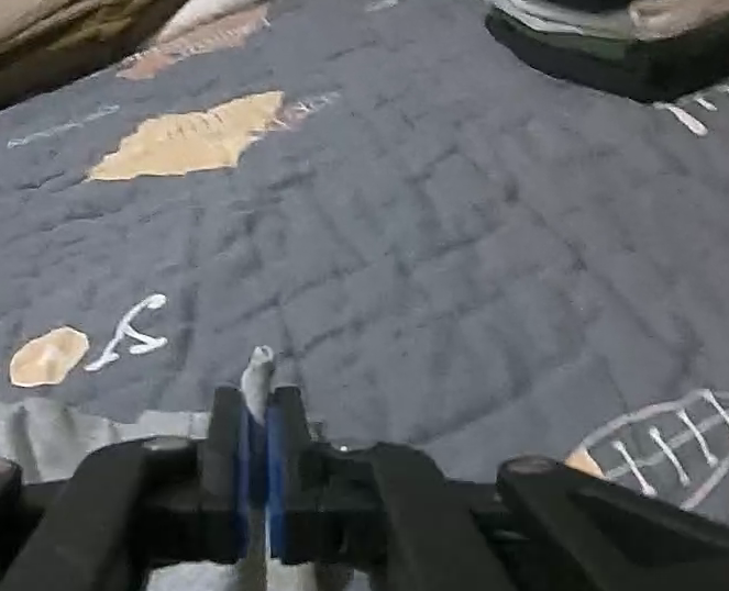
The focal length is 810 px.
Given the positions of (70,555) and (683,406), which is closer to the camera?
(70,555)

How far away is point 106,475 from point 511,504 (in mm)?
46

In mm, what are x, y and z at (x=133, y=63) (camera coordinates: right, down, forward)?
(-382, -386, 1288)

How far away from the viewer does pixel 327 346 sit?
42.8 centimetres

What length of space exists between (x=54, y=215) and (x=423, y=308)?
1.552 feet

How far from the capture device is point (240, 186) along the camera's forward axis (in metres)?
0.670

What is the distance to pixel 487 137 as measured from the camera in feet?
1.934

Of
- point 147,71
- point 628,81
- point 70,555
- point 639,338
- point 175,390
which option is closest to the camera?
point 70,555

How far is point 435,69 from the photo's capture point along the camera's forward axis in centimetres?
77.9

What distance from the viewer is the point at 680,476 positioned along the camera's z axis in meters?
0.279

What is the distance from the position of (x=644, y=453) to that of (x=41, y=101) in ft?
3.955

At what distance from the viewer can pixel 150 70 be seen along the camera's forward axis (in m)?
1.214

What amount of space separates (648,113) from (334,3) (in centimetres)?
76.9

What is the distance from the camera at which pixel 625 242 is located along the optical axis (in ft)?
1.367

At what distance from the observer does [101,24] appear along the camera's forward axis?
51.60 inches

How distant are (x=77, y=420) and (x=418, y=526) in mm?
365

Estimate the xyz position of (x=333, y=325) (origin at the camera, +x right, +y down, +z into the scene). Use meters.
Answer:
(-0.016, 0.016, 0.444)

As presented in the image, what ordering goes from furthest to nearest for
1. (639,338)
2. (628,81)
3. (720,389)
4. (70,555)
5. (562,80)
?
1. (562,80)
2. (628,81)
3. (639,338)
4. (720,389)
5. (70,555)

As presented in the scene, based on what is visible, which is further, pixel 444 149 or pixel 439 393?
pixel 444 149

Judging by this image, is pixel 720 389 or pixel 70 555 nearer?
pixel 70 555

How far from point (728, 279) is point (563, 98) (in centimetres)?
27.5

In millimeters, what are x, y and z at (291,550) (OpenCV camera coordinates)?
(-8, 32, 98)

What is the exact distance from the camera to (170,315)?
507 millimetres
